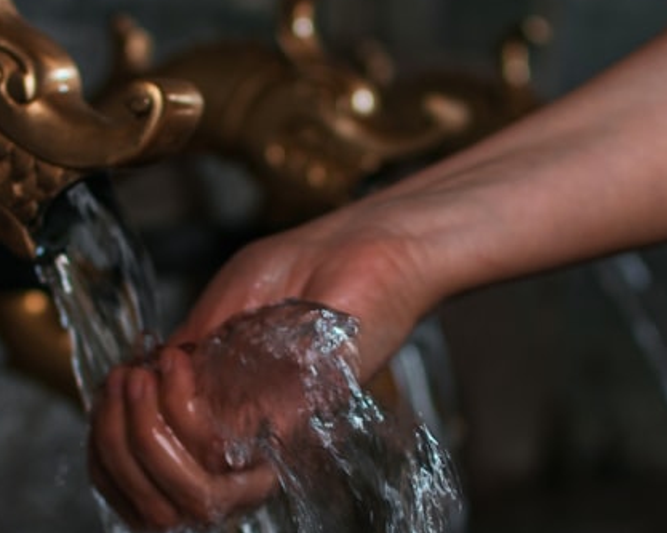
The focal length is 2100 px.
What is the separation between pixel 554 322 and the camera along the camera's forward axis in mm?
3893

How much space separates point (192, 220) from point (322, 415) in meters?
1.06

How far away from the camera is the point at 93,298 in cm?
111

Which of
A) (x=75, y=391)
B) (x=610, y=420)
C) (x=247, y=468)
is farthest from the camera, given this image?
(x=610, y=420)

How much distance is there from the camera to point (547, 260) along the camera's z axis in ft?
3.43

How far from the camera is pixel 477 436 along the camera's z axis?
11.6ft

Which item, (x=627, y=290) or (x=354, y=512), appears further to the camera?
(x=627, y=290)

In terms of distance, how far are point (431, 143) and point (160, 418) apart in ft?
2.16

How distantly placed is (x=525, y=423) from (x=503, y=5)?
73 cm

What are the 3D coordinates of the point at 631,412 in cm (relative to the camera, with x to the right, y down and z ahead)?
(55, 27, 391)

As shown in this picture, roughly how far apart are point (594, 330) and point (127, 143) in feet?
9.96

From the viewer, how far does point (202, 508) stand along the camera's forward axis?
92 cm

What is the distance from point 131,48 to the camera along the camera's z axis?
168 centimetres

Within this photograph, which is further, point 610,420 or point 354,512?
point 610,420

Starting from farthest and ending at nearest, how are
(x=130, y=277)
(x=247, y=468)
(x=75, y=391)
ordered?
1. (x=75, y=391)
2. (x=130, y=277)
3. (x=247, y=468)

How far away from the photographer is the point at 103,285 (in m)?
1.11

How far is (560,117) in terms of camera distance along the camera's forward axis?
43.4 inches

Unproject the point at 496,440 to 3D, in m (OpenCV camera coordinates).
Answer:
(0.28, 0.30, 3.62)

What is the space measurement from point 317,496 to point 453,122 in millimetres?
590

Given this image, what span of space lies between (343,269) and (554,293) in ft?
9.65

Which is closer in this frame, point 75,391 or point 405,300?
point 405,300

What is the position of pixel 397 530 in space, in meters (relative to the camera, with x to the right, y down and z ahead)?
(0.03, 0.13, 1.04)

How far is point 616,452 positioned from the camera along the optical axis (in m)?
3.91
